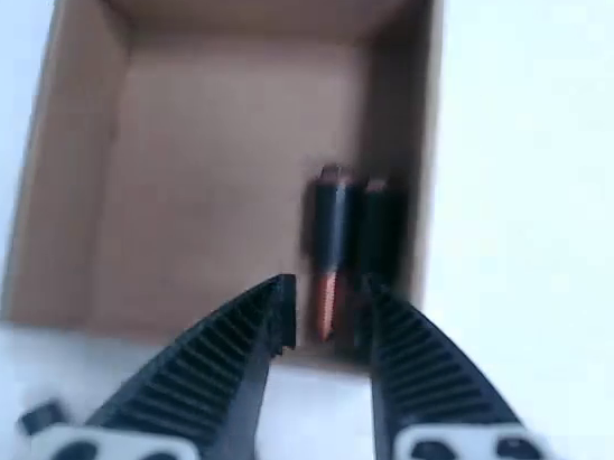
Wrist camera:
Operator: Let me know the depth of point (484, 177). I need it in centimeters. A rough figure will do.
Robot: Roughly 22 cm from the viewpoint.
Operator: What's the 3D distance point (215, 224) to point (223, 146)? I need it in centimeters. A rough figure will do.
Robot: Looks like 4 cm.
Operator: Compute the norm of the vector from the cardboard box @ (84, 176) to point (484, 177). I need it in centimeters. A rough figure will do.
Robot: 18 cm
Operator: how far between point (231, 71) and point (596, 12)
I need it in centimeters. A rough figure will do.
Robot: ~17 cm
